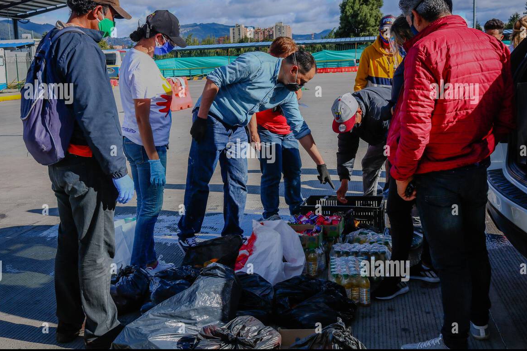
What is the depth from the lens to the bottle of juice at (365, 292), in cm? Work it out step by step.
Edges: (364, 276), (365, 305)
Actual size across the line of sight ≈ 19.9 cm
Size in the image = √((365 − 364)² + (305 − 276)²) = 29 px
Focal length ≈ 510 px
Depth = focal length × actual size / size in the image = 510 × 19.9 / 29 = 350.0 cm
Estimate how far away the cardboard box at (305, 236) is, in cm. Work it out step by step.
Edges: (291, 227), (320, 227)
Actual size across the line of sight ≈ 23.5 cm
Size in the image = 320 − 291 = 29 px
Depth = focal length × actual size / size in the image = 510 × 23.5 / 29 = 413.3 cm
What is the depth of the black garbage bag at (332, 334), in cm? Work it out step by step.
Edges: (290, 347), (365, 347)
Actual size across the line of sight ≈ 37.4 cm
Size in the image = 365 − 290 = 75 px
Depth = focal length × actual size / size in the image = 510 × 37.4 / 75 = 254.3 cm
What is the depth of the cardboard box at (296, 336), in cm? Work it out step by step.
Edges: (278, 331), (315, 331)
Actual size across the line of sight ≈ 20.1 cm
Size in the image = 315 − 278 = 37 px
Depth = focal length × actual size / size in the image = 510 × 20.1 / 37 = 277.1 cm
